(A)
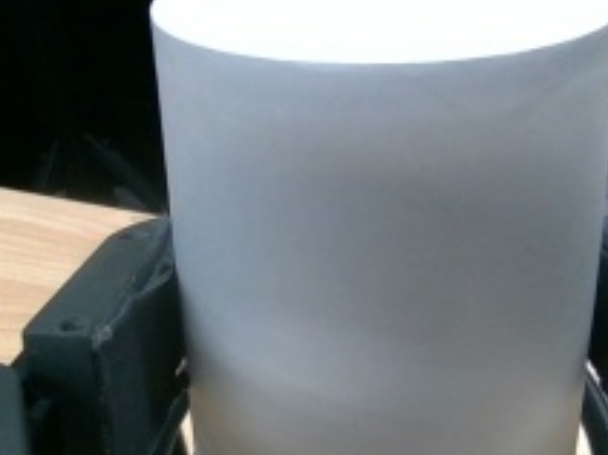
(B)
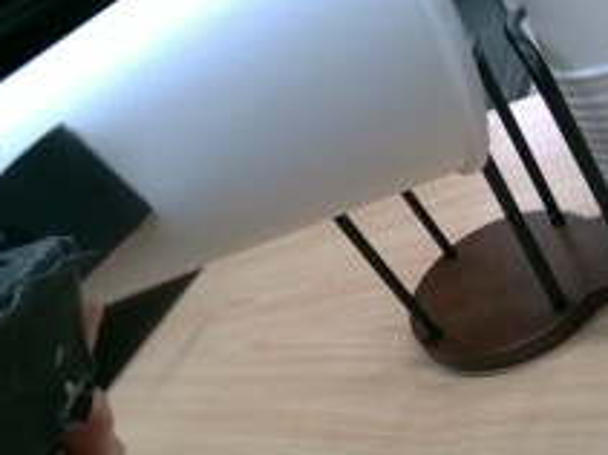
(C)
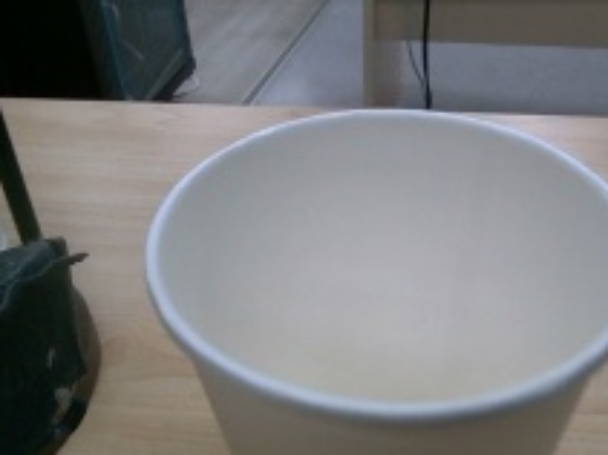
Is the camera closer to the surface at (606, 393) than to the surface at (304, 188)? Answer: No.
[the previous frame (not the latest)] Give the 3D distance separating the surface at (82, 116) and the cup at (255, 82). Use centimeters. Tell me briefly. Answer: approx 3.4 centimetres
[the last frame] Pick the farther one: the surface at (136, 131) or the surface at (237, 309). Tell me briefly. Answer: The farther one is the surface at (136, 131).
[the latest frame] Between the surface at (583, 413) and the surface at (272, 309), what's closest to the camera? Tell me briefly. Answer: The surface at (272, 309), by the look of it.
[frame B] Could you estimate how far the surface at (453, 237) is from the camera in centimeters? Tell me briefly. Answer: It's roughly 40.3 centimetres from the lens.
